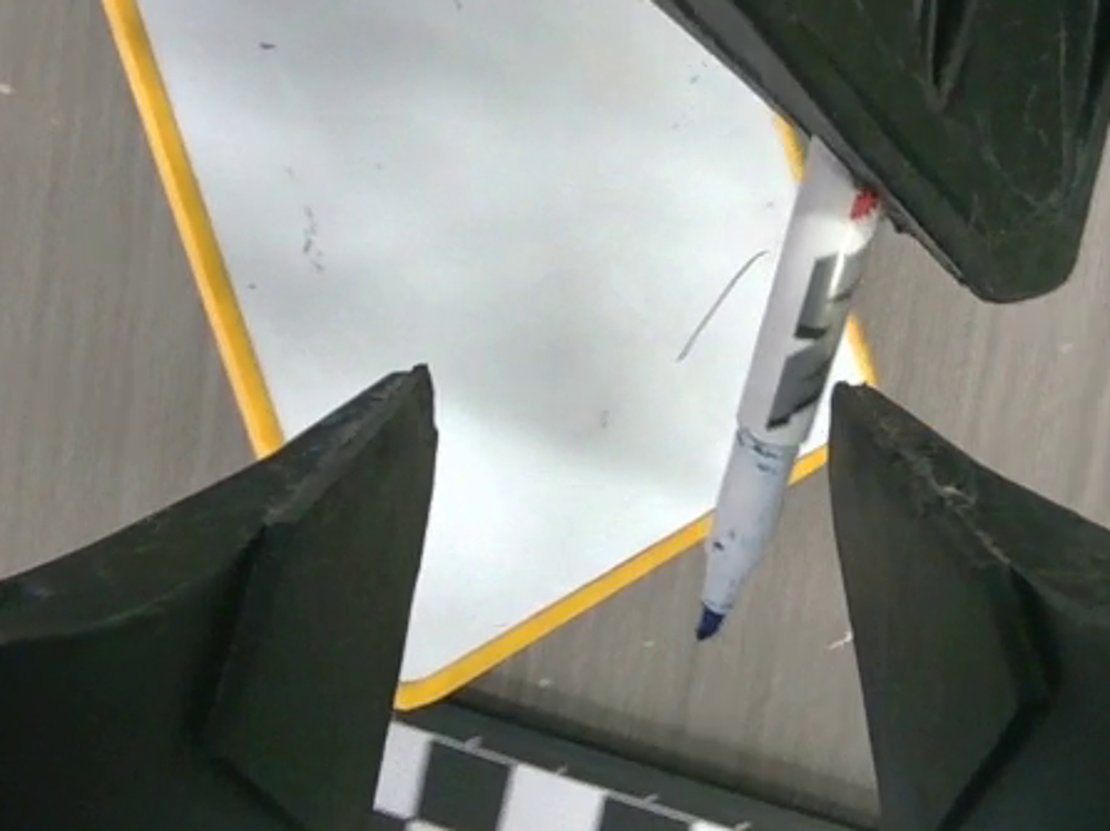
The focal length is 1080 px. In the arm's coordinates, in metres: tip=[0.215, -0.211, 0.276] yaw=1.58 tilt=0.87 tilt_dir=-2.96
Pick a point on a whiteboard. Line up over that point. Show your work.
Whiteboard: at (436, 140)
Spot straight below the gripper: (758, 314)
Offset right in the picture ≈ -0.080 m
Offset up in the picture ≈ 0.050 m
Picture right, in the arm's axes = (cos(yaw), sin(yaw)) = (cos(1.58), sin(1.58)) = (-0.009, 1.000)
Picture up, in the arm's axes = (-sin(yaw), cos(yaw)) = (-1.000, -0.009)
Move = offset right × picture right + offset up × picture up = -0.080 × (-0.009, 1.000) + 0.050 × (-1.000, -0.009) = (-0.049, -0.080) m
New position = tip + move = (0.215, -0.211) + (-0.049, -0.080) = (0.166, -0.291) m
Distance to move = √((-0.049)² + (-0.080)²) = 0.094 m
Lined up already (within 0.02 m)? 0.094 ≥ 0.02, so no
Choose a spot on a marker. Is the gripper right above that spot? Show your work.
Marker: at (780, 386)
Spot straight below the gripper: (758, 314)
Offset right in the picture ≈ 0.021 m
Offset up in the picture ≈ 0.004 m
Picture right, in the arm's axes = (cos(yaw), sin(yaw)) = (cos(1.58), sin(1.58)) = (-0.009, 1.000)
Picture up, in the arm's axes = (-sin(yaw), cos(yaw)) = (-1.000, -0.009)
Move = offset right × picture right + offset up × picture up = 0.021 × (-0.009, 1.000) + 0.004 × (-1.000, -0.009) = (-0.004, 0.021) m
New position = tip + move = (0.215, -0.211) + (-0.004, 0.021) = (0.211, -0.190) m
Distance to move = √((-0.004)² + 0.021²) = 0.021 m
Lined up (within 0.02 m)? 0.021 ≥ 0.02, so no
